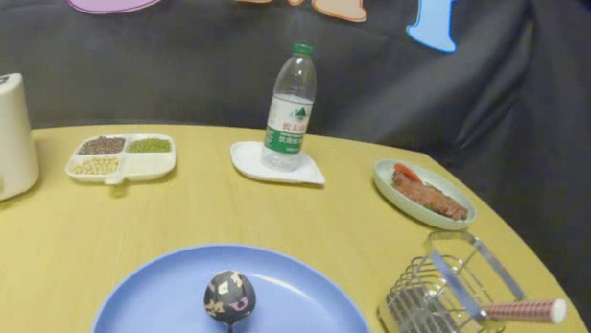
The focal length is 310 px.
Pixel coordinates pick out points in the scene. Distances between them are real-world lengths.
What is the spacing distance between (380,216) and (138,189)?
35.5cm

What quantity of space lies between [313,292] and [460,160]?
983 millimetres

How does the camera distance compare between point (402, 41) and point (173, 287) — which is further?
point (402, 41)

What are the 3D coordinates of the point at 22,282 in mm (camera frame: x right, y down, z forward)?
(-246, 104, 187)

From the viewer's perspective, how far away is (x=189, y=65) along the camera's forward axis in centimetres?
66.6

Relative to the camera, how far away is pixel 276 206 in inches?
16.61

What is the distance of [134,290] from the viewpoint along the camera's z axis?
20.0 cm

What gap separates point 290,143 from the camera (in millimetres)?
498

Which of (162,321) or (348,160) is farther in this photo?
(348,160)

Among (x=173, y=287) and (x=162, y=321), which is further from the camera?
(x=173, y=287)

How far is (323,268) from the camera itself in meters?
0.31

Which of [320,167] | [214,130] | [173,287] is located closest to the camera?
[173,287]

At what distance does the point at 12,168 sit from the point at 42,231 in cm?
10.9

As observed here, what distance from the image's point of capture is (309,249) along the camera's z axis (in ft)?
1.13

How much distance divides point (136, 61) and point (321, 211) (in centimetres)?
55.3

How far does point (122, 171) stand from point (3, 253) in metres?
0.21

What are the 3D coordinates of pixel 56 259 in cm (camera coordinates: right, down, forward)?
(-23.2, 9.1, 22.9)

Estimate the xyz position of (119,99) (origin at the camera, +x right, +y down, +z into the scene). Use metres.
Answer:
(-0.390, -0.206, 0.645)

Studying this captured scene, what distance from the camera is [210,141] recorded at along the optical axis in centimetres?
60.2

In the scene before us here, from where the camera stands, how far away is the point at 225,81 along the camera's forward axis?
708 millimetres

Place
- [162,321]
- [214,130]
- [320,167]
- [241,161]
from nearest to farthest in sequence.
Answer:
1. [162,321]
2. [241,161]
3. [320,167]
4. [214,130]

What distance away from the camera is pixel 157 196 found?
38.0cm

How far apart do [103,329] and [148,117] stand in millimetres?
634
